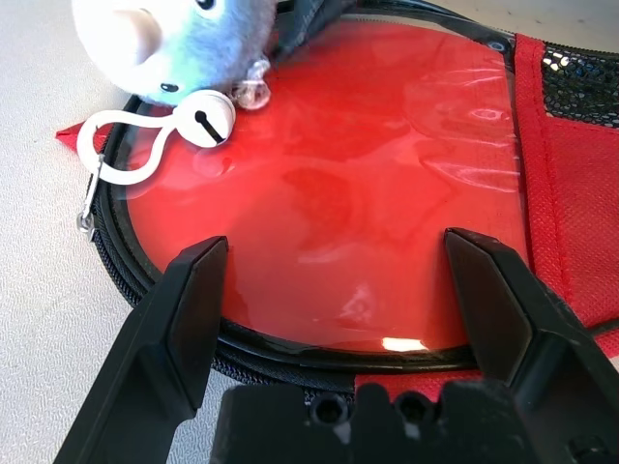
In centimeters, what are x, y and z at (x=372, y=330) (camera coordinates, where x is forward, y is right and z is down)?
(11.2, 1.8, 2.8)

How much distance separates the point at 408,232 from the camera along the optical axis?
125 millimetres

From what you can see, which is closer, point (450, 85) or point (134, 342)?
point (134, 342)

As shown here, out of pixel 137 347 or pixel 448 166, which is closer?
pixel 137 347

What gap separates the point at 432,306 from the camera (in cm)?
11.3

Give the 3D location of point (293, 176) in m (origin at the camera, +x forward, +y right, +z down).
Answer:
(0.139, -0.006, -0.021)

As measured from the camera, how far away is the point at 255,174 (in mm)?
141

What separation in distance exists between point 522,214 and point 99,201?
0.149m

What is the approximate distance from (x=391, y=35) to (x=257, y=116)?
2.95 inches

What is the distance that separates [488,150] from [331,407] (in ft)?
0.377

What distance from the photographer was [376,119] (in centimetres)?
15.0

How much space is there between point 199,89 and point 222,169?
0.030 meters

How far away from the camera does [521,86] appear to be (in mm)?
156

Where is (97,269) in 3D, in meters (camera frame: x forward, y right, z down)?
(0.148, -0.082, 0.014)

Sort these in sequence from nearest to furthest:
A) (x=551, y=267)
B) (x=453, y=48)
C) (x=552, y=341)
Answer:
(x=552, y=341)
(x=551, y=267)
(x=453, y=48)

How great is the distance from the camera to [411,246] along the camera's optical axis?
0.402 feet

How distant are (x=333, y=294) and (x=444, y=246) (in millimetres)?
39

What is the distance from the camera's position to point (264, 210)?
13.3cm

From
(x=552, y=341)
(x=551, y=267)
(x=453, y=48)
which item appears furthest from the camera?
(x=453, y=48)

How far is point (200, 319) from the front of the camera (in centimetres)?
9.5

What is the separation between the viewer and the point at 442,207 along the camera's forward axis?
12.9cm

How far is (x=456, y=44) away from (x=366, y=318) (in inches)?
5.11

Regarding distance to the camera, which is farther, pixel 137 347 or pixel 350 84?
pixel 350 84
